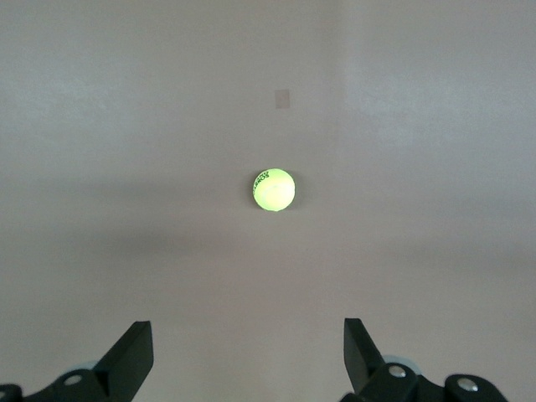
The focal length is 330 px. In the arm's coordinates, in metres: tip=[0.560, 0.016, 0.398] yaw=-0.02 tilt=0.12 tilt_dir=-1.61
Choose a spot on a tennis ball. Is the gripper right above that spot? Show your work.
Tennis ball: pixel (274, 183)
Spot straight below the gripper: (264, 198)
Offset right in the image ≈ 0.017 m
Offset up in the image ≈ 0.023 m
Image right, in the arm's axes = (cos(yaw), sin(yaw)) = (cos(-0.02), sin(-0.02)) = (1.000, -0.020)
Image up, in the arm's axes = (-sin(yaw), cos(yaw)) = (0.020, 1.000)
Move = offset right * image right + offset up * image up = 0.017 * (1.000, -0.020) + 0.023 * (0.020, 1.000) = (0.017, 0.023) m
Target = tip + move = (0.560, 0.016) + (0.017, 0.023) = (0.577, 0.039) m
Length of the move = sqrt(0.017^2 + 0.023^2) = 0.029 m
Lined up (within 0.02 m)? 0.029 >= 0.02, so no
